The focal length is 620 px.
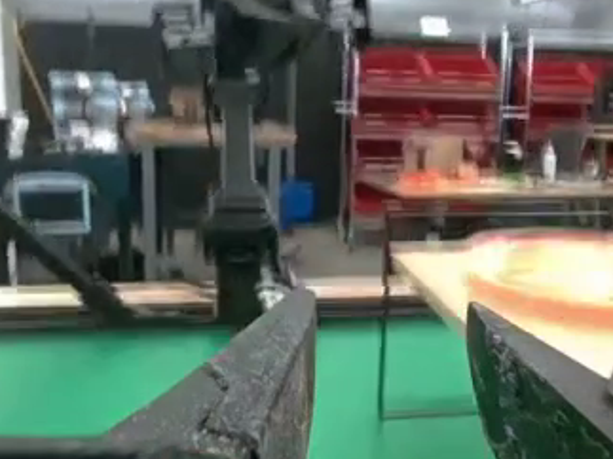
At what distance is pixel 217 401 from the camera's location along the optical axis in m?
0.068

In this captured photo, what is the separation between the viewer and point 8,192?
2.486 metres

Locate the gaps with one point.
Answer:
[390, 327]

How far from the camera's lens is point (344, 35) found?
0.545m

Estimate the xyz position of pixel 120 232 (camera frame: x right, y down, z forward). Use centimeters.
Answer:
(-83.6, 1.1, 280.0)

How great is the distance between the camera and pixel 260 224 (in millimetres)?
698

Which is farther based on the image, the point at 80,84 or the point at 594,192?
the point at 594,192

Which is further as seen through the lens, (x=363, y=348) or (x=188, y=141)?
(x=188, y=141)

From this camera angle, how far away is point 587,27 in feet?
15.461

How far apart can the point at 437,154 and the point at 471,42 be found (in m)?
1.615

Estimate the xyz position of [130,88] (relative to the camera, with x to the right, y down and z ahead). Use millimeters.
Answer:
(-909, -732, 3177)

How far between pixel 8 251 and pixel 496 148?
2620mm

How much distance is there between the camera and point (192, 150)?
121.31 inches

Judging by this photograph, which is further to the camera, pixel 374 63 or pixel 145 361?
pixel 374 63

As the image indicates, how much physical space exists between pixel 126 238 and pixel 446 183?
1.609m

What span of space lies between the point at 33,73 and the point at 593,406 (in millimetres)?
4810

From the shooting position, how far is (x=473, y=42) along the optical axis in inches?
175.15

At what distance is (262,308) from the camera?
729 millimetres
